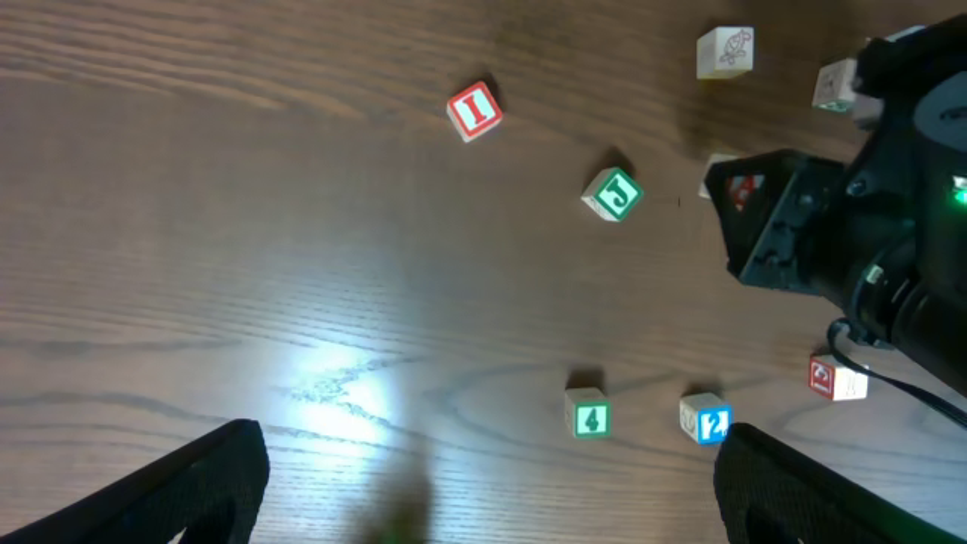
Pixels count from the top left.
The block seen at x=727, y=46 would linger in the frame longest under a pan in which direction, right or left?
a: right
b: left
Answer: a
From the middle of the image, which direction, right or left, should a sideways sweep go so that it reaches the border having never met the block seen at x=727, y=46?
a: left
b: right
Answer: a
